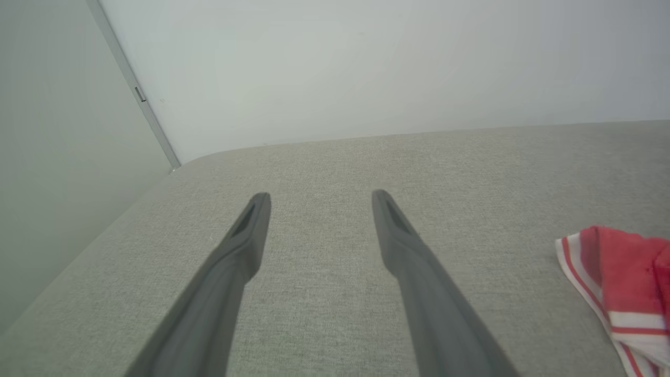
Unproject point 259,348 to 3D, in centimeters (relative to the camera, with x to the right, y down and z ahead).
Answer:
(-5.4, 11.9, 18.0)

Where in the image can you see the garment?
[617, 262]

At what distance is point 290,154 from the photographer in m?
0.439

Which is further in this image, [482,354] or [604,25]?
[604,25]

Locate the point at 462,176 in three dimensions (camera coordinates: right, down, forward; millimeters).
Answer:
(152, -6, 307)

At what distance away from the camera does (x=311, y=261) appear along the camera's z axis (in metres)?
0.232

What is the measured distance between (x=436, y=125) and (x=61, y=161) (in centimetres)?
78.1

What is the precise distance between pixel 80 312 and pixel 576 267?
0.424m

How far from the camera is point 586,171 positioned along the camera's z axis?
11.21 inches

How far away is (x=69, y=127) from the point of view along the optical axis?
47.5cm

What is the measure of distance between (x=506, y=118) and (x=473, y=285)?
0.537m

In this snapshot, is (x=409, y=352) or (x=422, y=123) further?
(x=422, y=123)

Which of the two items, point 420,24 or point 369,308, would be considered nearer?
point 369,308

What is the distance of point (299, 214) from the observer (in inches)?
11.33

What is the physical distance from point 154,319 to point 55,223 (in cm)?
43.8

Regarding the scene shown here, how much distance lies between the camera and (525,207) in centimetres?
25.0

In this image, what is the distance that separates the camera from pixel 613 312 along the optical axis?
0.153 meters

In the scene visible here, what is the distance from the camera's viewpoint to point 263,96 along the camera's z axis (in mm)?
624
